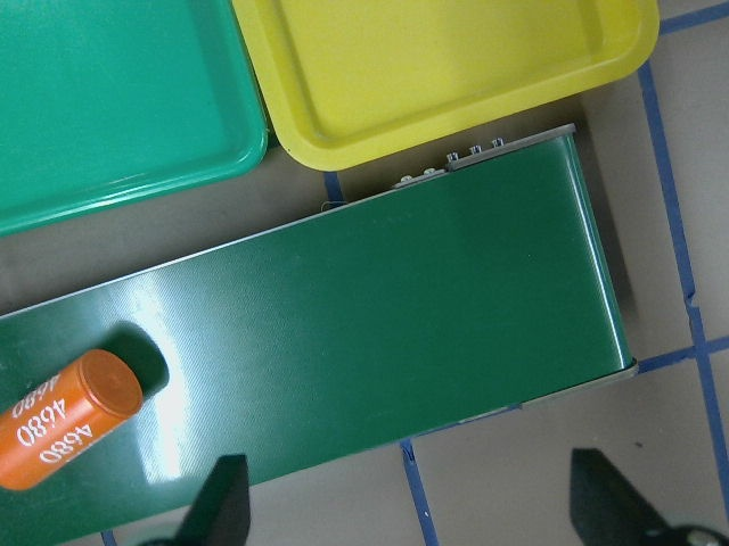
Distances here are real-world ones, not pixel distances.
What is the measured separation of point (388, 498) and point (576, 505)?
0.30 meters

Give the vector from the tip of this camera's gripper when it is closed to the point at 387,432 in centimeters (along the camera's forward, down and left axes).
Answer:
(17.3, 4.3, -0.1)

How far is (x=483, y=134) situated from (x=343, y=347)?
18.5 cm

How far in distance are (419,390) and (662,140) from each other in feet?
0.84

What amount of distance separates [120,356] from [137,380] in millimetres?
18

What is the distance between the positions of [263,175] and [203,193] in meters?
0.05

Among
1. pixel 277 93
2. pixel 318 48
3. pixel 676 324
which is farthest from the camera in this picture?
pixel 676 324

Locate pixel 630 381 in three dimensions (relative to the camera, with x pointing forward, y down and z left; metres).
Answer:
(0.408, 0.084, -0.203)

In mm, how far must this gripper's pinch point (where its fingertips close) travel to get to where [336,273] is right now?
176

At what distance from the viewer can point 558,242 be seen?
1.059 ft

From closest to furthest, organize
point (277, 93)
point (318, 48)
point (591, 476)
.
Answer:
point (591, 476) < point (277, 93) < point (318, 48)

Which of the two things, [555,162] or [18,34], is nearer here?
[555,162]

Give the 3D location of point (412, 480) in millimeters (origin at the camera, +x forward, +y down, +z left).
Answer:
(413, 162, -36)

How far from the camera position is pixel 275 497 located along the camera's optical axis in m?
0.41

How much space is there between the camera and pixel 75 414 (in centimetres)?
30.4

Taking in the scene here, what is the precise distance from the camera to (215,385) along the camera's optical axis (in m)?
0.33

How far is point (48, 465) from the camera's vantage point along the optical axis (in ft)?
1.03

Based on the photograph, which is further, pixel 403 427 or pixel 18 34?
pixel 18 34

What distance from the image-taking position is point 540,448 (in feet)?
1.35

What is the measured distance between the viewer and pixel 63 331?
12.89 inches

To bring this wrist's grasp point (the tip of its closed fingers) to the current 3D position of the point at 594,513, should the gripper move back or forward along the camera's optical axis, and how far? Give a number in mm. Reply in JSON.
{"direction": "back", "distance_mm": 30}

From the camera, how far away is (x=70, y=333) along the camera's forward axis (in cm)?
32.8

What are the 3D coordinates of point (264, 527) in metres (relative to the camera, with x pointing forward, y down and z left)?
(0.416, 0.200, 0.080)

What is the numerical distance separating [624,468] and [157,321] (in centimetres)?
36.6

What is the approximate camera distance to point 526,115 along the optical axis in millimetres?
381

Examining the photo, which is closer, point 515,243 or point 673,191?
point 515,243

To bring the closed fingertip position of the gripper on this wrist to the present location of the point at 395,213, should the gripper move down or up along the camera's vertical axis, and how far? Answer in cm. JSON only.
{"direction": "up", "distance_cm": 9.4}
